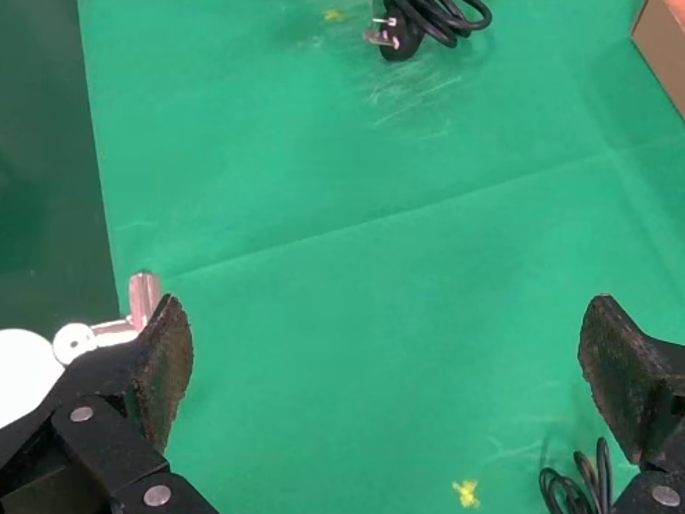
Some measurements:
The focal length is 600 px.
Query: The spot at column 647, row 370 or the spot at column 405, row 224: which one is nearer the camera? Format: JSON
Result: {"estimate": "spot at column 647, row 370"}
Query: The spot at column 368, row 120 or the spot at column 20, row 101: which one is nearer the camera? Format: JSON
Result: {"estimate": "spot at column 368, row 120"}
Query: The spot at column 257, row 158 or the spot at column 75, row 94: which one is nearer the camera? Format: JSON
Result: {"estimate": "spot at column 257, row 158"}
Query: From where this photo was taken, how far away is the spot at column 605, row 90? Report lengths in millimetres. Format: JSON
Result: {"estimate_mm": 430}
